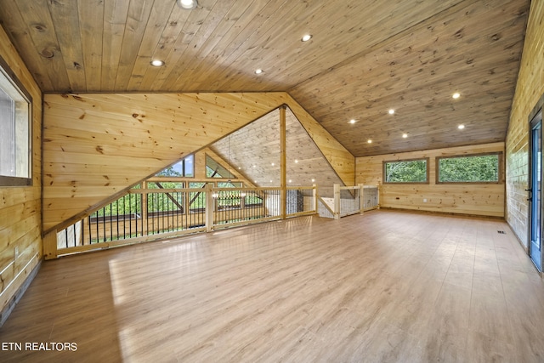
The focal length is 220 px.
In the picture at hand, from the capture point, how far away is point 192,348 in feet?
4.56

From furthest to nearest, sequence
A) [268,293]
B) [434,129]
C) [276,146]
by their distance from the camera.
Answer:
[276,146] > [434,129] > [268,293]

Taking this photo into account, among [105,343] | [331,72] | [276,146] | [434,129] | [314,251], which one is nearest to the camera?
[105,343]

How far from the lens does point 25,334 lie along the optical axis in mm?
1531

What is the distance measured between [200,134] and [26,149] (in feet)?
7.41

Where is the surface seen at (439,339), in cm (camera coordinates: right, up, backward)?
(113, -107, -147)

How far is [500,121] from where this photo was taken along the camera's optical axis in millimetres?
5340

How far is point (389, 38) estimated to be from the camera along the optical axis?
3.58 metres

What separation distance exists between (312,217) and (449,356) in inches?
199

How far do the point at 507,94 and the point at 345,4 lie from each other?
450cm

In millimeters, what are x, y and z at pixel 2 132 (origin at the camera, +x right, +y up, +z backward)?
(-2415, 443, -1953)

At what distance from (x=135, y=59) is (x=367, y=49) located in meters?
3.68

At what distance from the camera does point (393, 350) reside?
53.9 inches

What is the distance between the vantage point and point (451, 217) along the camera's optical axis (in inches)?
259

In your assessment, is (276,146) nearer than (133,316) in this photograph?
No

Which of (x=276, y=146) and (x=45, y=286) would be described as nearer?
(x=45, y=286)

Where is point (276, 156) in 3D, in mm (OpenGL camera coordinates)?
(194, 1025, -9047)

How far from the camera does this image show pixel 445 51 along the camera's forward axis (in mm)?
3816

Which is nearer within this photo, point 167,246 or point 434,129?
point 167,246

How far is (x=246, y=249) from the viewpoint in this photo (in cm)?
342

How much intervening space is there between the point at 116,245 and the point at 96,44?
2.85m

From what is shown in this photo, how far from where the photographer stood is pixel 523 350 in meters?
1.37

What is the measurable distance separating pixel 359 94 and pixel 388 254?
157 inches
